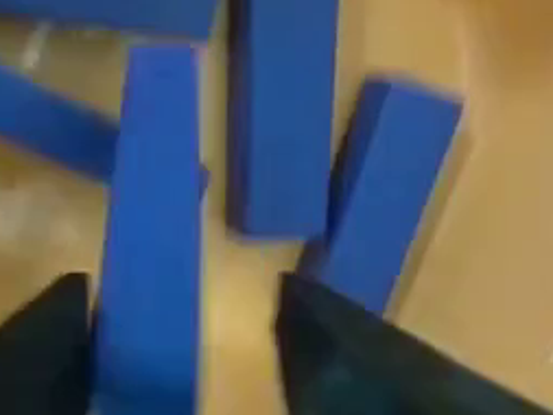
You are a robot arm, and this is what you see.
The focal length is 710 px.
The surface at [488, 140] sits 214 millimetres from the camera.
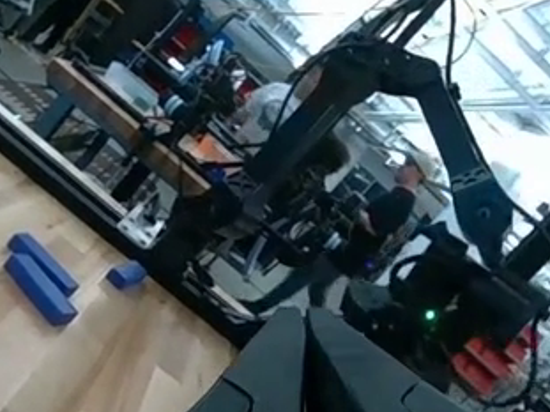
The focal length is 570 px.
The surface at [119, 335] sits 557 millimetres from the camera.
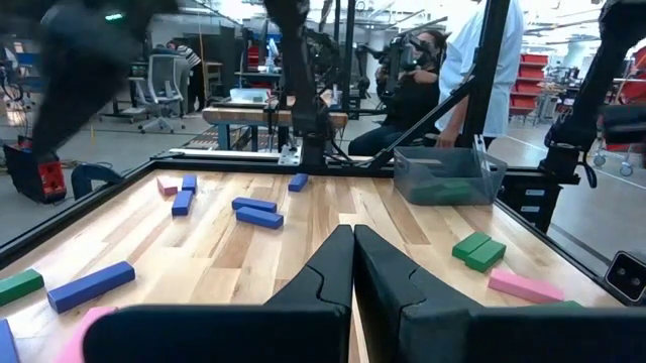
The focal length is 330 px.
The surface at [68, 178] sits 3019 millimetres from the camera.
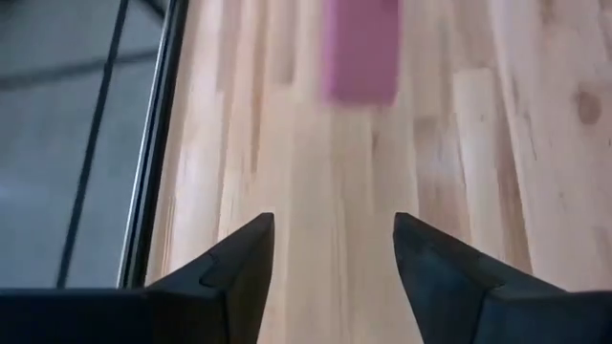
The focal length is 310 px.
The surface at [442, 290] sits 75 millimetres from the camera.
